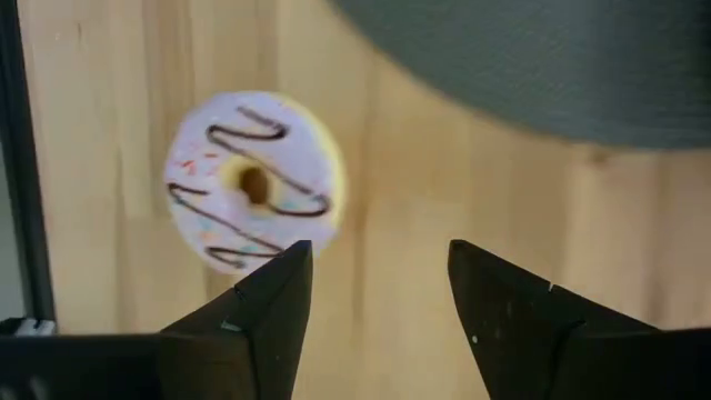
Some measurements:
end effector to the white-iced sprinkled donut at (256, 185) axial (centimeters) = 7.6
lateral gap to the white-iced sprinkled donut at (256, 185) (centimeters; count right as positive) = -5.9
